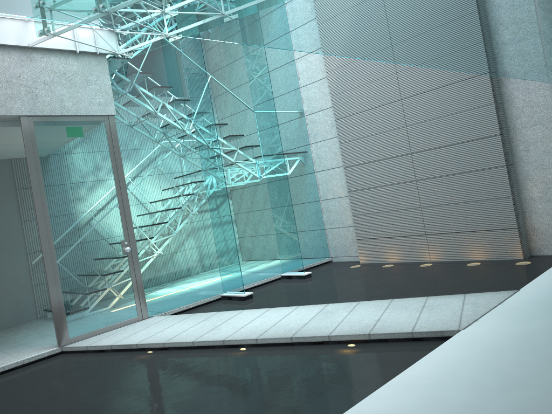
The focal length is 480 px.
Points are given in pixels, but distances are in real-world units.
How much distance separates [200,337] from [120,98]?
259cm

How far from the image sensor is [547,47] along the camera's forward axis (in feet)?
14.7

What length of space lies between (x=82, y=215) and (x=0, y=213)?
2005mm

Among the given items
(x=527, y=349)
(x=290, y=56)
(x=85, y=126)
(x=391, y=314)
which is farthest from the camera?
(x=290, y=56)

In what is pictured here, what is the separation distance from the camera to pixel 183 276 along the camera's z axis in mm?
5068

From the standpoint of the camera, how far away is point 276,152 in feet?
19.2

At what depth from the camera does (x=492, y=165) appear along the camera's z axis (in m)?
4.78

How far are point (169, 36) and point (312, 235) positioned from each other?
320 centimetres

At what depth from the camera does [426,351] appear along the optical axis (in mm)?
2723

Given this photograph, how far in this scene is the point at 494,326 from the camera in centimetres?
275

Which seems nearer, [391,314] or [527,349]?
[527,349]

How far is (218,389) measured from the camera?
8.85ft

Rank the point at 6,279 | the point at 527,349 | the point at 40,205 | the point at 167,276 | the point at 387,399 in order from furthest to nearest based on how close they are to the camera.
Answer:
the point at 6,279
the point at 167,276
the point at 40,205
the point at 527,349
the point at 387,399

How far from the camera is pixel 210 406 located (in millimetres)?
2487

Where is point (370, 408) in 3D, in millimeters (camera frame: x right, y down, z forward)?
(398, 925, 2023)

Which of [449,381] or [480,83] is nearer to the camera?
[449,381]

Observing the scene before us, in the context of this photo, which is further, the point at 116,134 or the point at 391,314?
the point at 116,134

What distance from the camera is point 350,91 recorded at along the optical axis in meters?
5.90

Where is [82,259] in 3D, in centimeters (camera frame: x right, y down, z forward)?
(-177, 63, 439)

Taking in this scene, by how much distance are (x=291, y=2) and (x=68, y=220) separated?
10.4 feet

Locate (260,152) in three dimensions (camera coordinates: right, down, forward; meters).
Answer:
(-0.20, -0.48, 6.04)

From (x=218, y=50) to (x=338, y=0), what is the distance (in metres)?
3.66

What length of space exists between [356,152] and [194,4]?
4.39 metres
